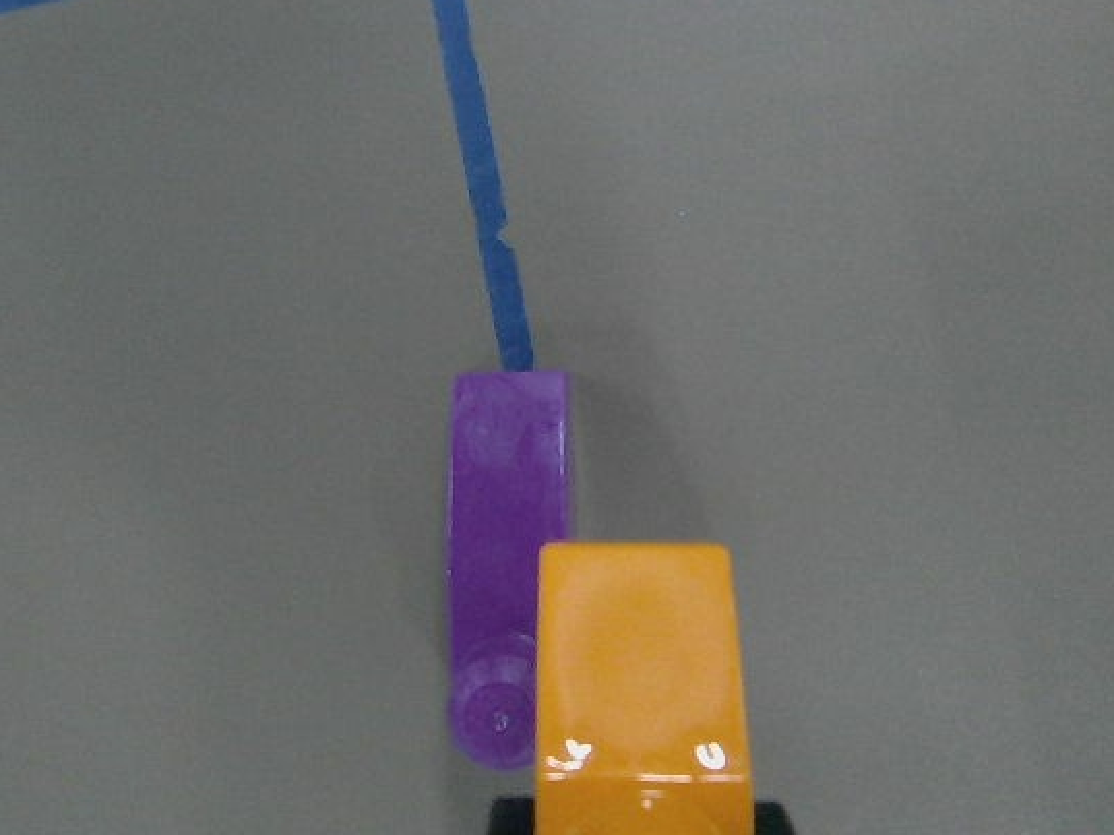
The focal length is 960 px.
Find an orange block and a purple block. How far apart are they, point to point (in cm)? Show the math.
Orange block: at (643, 751), depth ~ 14.1 cm
Purple block: at (509, 416), depth ~ 24.4 cm
Offset across the image ~ 4.8 cm
Depth offset = 24.4 - 14.1 = 10.3 cm
Distance = sqrt(offset across the image**2 + depth offset**2) = sqrt(4.8**2 + 10.3**2) = 11.4 cm
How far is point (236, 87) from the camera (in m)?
0.29
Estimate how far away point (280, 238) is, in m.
0.28
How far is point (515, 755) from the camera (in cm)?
22.6
